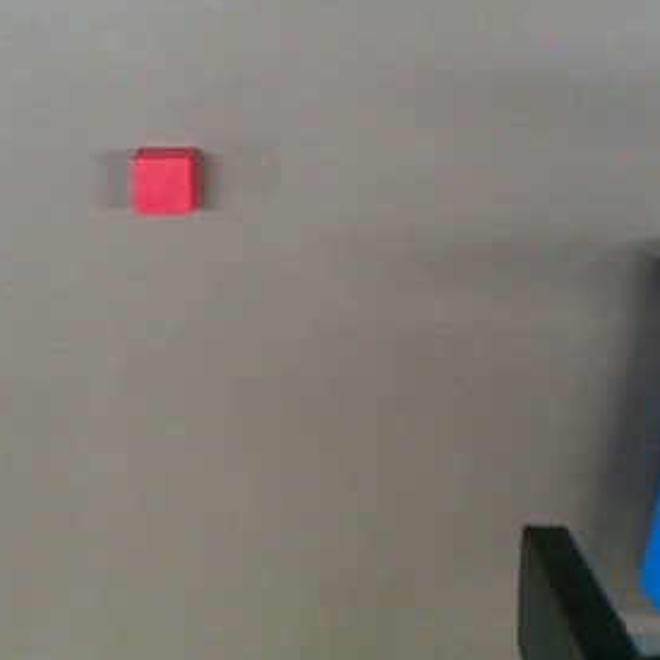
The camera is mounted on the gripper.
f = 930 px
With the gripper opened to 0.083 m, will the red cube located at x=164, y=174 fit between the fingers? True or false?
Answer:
true
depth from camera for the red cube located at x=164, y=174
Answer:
roughly 54.6 cm
